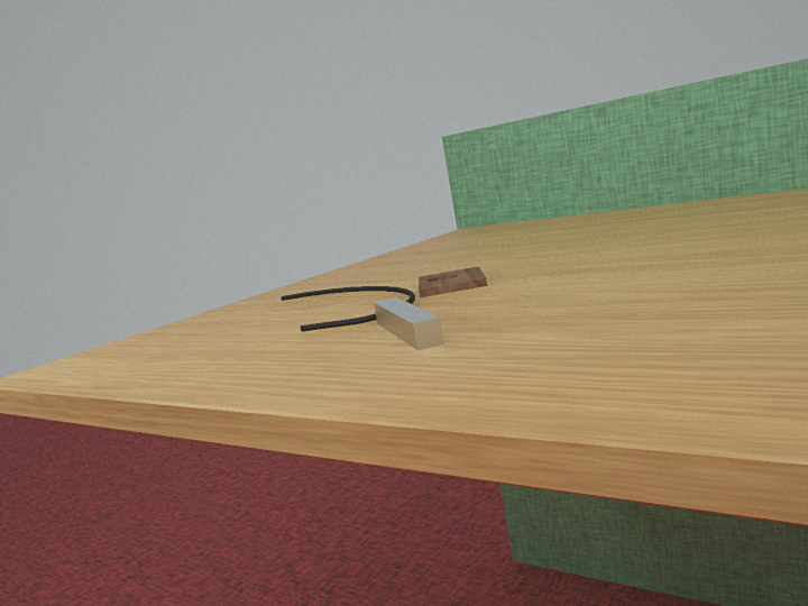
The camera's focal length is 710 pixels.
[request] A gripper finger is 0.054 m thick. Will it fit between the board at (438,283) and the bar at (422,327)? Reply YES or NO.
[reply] YES
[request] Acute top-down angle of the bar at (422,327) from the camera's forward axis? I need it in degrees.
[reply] approx. 14 deg
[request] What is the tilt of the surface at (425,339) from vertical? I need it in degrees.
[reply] approx. 0 deg
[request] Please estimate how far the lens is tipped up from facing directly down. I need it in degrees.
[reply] approx. 80 deg
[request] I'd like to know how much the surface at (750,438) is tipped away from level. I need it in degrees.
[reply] approx. 0 deg
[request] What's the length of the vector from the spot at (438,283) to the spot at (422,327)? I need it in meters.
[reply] approx. 0.244 m
